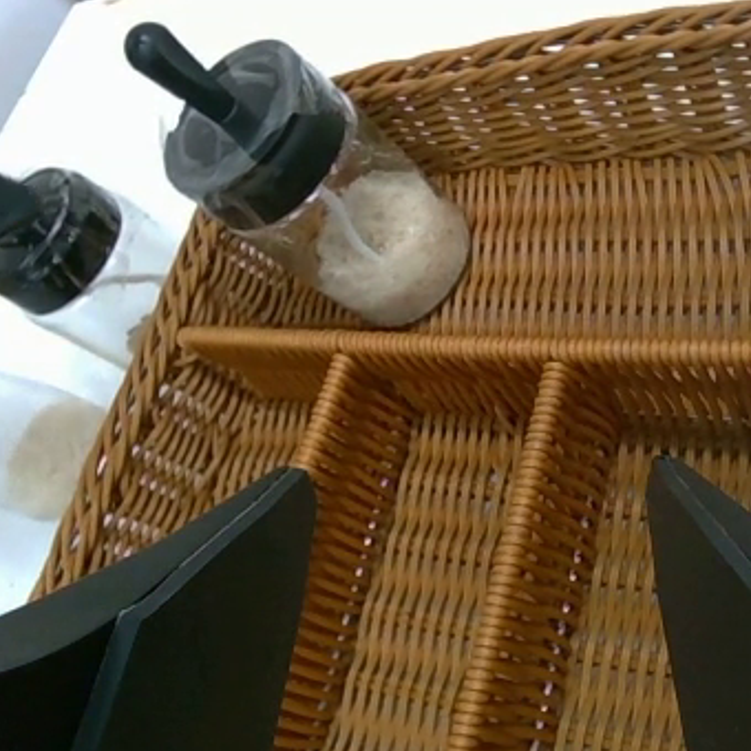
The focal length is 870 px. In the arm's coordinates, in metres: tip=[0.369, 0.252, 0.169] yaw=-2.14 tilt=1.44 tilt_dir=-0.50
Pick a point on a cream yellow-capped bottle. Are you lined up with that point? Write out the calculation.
Cream yellow-capped bottle: pixel (9, 438)
Going straight down, the gripper lands at: (708, 657)
Error right in the image ≈ -0.288 m
Error up in the image ≈ 0.117 m
Image right, in the arm's axes = (cos(yaw), sin(yaw)) = (cos(-2.14), sin(-2.14)) = (-0.539, -0.842)
Image up, in the arm's axes = (-sin(yaw), cos(yaw)) = (0.842, -0.539)
Move = error right × image right + error up × image up = -0.288 × (-0.539, -0.842) + 0.117 × (0.842, -0.539) = (0.254, 0.179) m
Target = tip + move = (0.369, 0.252) + (0.254, 0.179) = (0.623, 0.431) m
Length of the move = √(0.254² + 0.179²) = 0.311 m
Lined up (within 0.02 m)? 0.311 ≥ 0.02, so no
